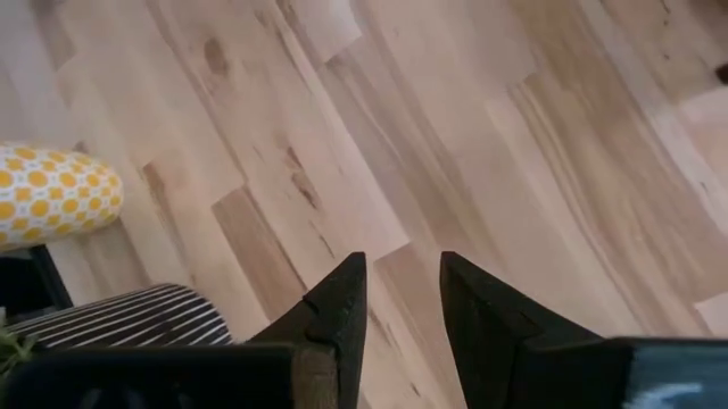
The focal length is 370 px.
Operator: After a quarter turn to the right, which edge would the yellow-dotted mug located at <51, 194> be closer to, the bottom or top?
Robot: top
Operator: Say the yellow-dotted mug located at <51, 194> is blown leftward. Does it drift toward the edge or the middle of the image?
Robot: the edge
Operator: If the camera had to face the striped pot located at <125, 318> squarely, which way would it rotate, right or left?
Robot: left
